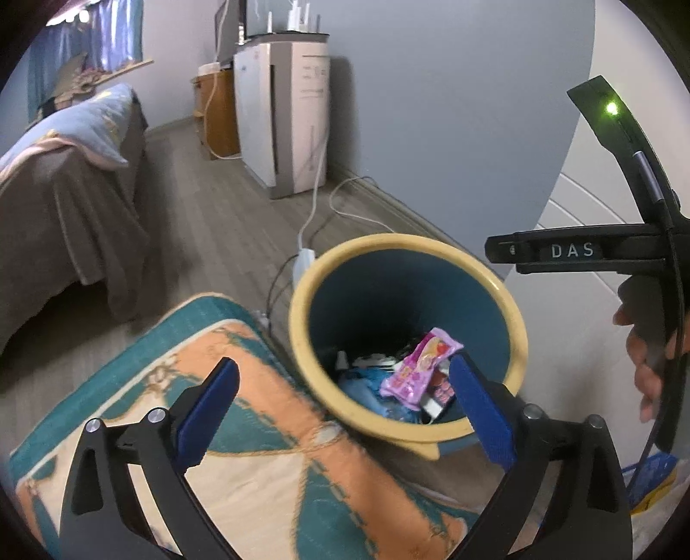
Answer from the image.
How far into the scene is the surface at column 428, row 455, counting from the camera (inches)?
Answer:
6.7 in
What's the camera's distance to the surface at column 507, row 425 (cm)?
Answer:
6.1 cm
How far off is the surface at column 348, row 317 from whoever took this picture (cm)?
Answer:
38.9 cm
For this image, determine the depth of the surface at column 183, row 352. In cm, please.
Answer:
23.1 cm
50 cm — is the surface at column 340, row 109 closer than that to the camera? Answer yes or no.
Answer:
no
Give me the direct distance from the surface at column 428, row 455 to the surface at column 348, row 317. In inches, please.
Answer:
9.6 in
